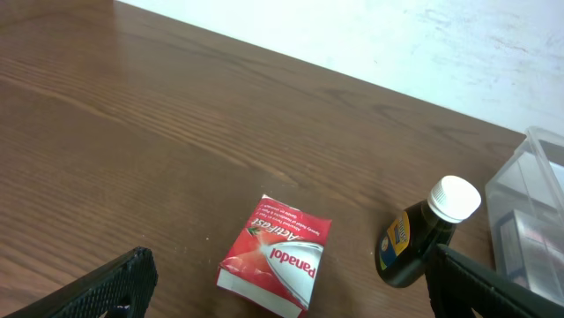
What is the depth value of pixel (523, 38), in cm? 47.6 cm.
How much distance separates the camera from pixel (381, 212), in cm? 32.9 cm.
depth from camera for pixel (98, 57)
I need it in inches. 17.5 in.
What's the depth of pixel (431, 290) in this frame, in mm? 93 mm.
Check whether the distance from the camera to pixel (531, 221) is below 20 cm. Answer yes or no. No.
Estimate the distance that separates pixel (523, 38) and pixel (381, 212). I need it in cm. 42.0 cm.
